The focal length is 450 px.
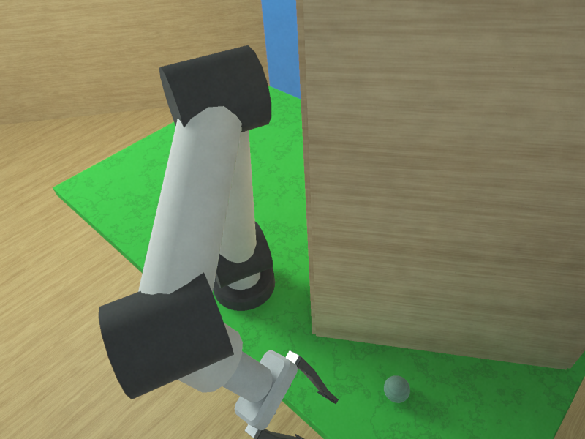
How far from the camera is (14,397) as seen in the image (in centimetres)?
172.6

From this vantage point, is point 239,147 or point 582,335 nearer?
point 239,147

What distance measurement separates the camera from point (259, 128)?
1263mm

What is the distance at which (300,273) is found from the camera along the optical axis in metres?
0.89

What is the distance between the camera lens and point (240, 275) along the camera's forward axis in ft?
2.55

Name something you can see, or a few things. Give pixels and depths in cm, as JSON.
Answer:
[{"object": "ball", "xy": [396, 389], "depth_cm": 67.4}]

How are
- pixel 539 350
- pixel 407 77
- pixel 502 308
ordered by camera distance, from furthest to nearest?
pixel 539 350 > pixel 502 308 > pixel 407 77

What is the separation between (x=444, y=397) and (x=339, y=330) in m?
0.19

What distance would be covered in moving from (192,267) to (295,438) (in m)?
0.29

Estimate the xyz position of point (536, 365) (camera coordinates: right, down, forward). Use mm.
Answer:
(396, 237, 726)

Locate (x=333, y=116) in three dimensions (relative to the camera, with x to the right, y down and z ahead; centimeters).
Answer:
(4.3, -10.8, 46.9)

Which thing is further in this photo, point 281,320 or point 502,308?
point 281,320

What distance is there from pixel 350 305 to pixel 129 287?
1.62 m

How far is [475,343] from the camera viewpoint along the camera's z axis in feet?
2.34

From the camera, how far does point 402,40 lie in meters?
0.40

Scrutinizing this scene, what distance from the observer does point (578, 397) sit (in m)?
1.60

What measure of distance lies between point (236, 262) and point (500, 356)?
0.46 metres

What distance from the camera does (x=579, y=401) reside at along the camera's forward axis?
62.82 inches
